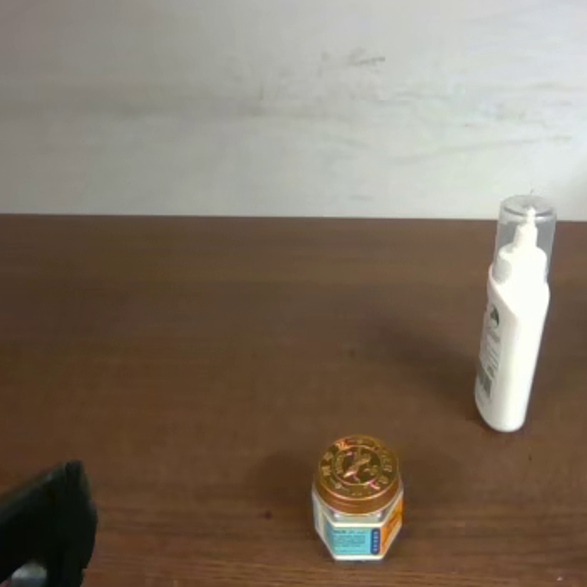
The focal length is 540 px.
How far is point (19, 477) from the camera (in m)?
0.314
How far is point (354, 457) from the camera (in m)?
0.261
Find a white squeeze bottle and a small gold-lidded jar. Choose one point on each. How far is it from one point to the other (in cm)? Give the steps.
White squeeze bottle: pixel (519, 296), depth ≈ 29.5 cm
Small gold-lidded jar: pixel (356, 494), depth ≈ 24.7 cm
Offset in the image plane ≈ 12.6 cm
Depth offset = 29.5 - 24.7 = 4.8 cm
Total distance = sqrt(offset in the image plane^2 + depth offset^2) = sqrt(12.6^2 + 4.8^2) = 13.5 cm
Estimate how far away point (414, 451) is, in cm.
33.0
